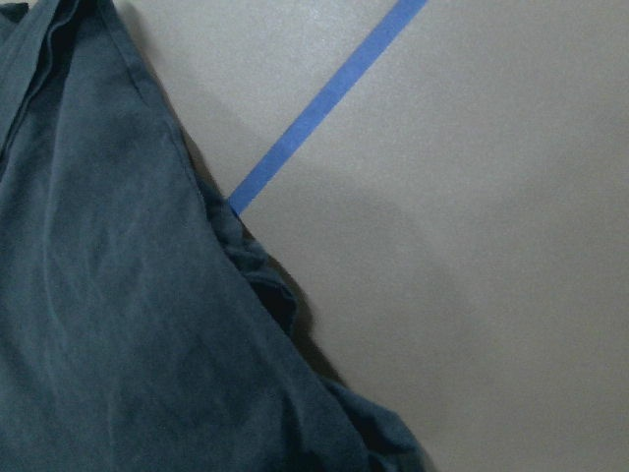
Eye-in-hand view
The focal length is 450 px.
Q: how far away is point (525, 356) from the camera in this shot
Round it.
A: It's about 16 centimeters away.
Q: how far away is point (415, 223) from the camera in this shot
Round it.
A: It's about 18 centimeters away.
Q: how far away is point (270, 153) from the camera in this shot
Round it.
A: It's about 20 centimeters away.
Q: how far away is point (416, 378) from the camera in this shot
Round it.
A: It's about 17 centimeters away.
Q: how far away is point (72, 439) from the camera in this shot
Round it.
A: It's about 21 centimeters away.
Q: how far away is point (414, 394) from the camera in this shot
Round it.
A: It's about 17 centimeters away.
